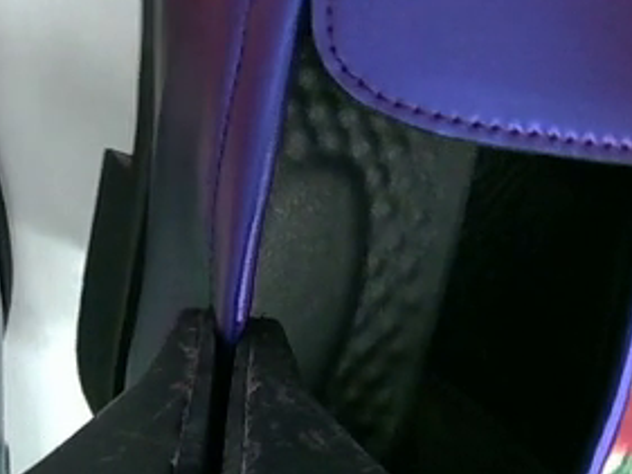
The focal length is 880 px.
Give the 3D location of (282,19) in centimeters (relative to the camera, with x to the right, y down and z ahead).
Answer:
(-0.5, -2.9, 11.7)

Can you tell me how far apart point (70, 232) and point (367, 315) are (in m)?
0.13

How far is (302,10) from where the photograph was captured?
117mm

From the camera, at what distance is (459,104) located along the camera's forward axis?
11.1 cm

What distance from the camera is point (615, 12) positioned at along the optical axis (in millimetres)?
114

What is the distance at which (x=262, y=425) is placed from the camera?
93 mm

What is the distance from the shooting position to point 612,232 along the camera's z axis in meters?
0.16

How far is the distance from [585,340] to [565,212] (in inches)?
0.95

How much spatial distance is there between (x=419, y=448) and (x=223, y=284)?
7.8 cm

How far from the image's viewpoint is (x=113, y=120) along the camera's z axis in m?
0.27

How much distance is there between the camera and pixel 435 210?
7.03 inches

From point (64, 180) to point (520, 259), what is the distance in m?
0.15

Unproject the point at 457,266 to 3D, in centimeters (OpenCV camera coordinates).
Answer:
(3.0, 0.6, 18.8)

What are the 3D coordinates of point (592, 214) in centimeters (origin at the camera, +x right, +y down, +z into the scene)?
(5.0, -0.4, 16.3)

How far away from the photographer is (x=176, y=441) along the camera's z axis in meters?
0.09

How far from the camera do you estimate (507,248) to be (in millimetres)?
180
